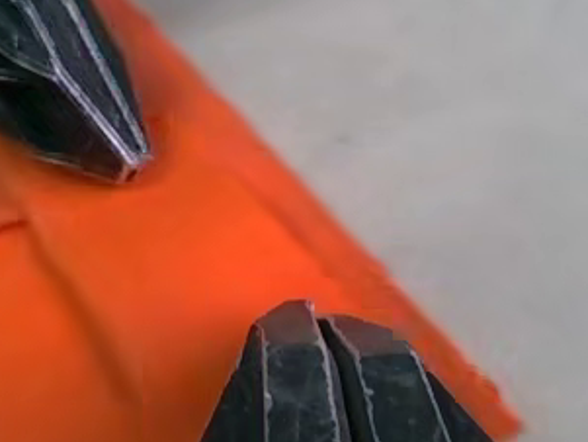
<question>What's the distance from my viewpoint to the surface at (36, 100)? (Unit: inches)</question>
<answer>Maybe 4.8 inches.</answer>
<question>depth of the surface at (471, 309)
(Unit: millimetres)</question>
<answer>117 millimetres, roughly.</answer>
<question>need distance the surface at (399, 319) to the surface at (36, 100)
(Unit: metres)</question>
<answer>~0.068 metres</answer>
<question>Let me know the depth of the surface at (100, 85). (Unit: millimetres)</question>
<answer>I'd estimate 125 millimetres.</answer>
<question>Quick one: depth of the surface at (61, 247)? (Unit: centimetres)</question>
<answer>Looks like 11.7 centimetres.</answer>
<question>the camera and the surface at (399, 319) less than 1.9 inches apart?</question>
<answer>No.</answer>
